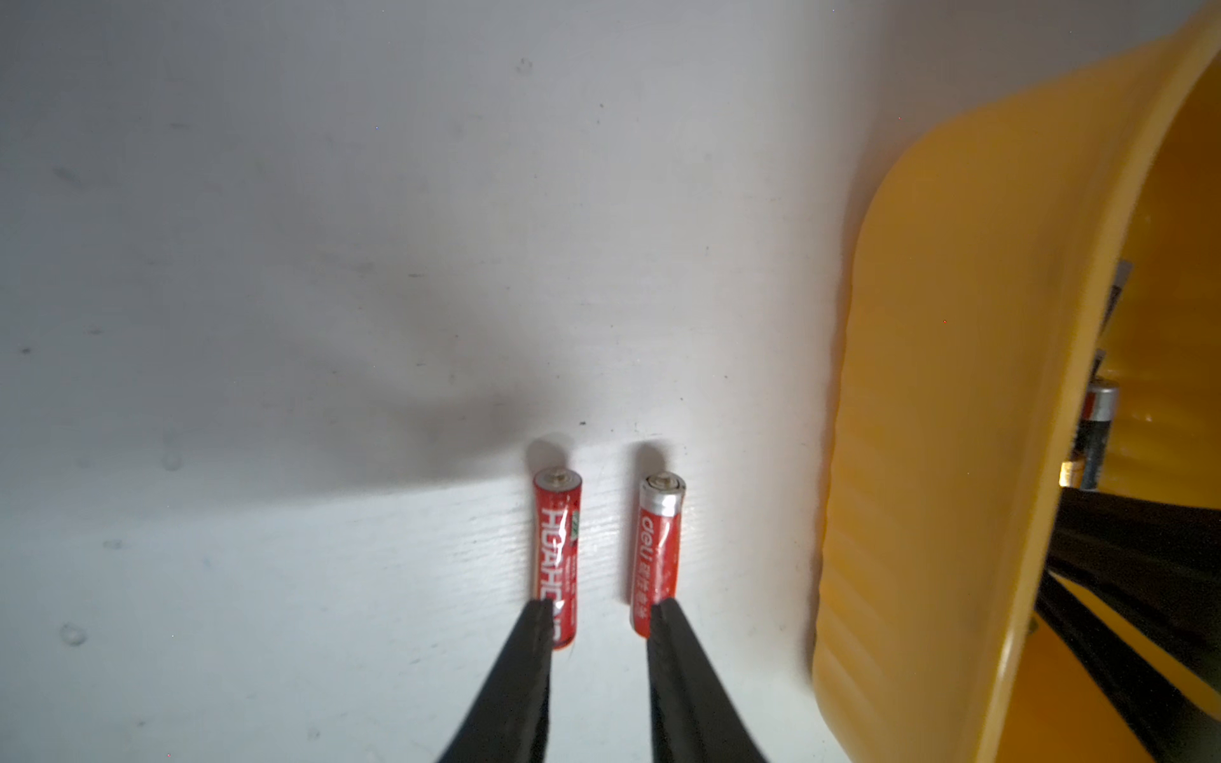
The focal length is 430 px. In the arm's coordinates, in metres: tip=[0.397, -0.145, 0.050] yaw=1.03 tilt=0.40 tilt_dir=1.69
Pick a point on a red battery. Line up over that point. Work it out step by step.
Red battery: pixel (557, 483)
Going straight down, the gripper lands at: (578, 554)
Gap right in the picture ~ -0.005 m
Gap up in the picture ~ 0.019 m
Picture right, in the arm's axes = (cos(yaw), sin(yaw)) = (cos(1.03), sin(1.03)) = (0.515, 0.857)
Picture up, in the arm's axes = (-sin(yaw), cos(yaw)) = (-0.857, 0.515)
Move = gap right * picture right + gap up * picture up = -0.005 * (0.515, 0.857) + 0.019 * (-0.857, 0.515) = (-0.019, 0.006) m
New position = tip + move = (0.397, -0.145) + (-0.019, 0.006) = (0.378, -0.139) m
Distance to move = sqrt((-0.019)**2 + 0.006**2) = 0.01992 m
Already lined up (within 0.02 m)? 0.01992 < 0.02, so yes
